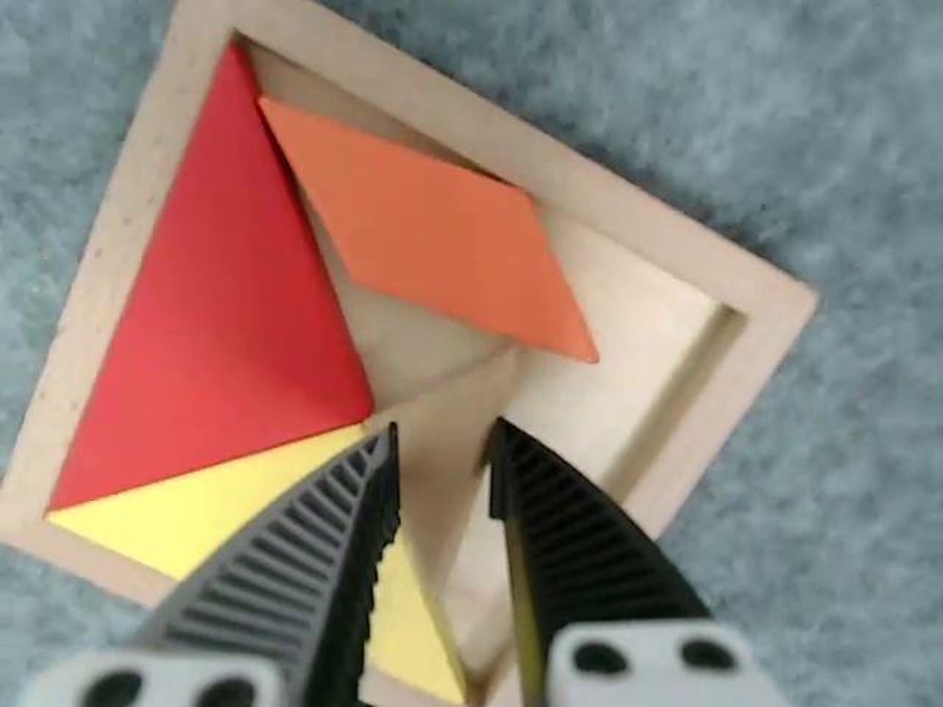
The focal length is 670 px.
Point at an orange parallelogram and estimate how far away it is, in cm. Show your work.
Pixel: (426, 227)
Edge pixels: (403, 299), (453, 163)
Span in pixels = √((453 - 403)² + (299 - 163)²) = 145 px
True span ≈ 2.3 cm
Distance = focal length · true span / span in pixels = 670 · 2.3 / 145 = 10.6 cm
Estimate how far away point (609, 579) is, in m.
0.085
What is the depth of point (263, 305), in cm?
10.8
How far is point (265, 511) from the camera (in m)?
0.096
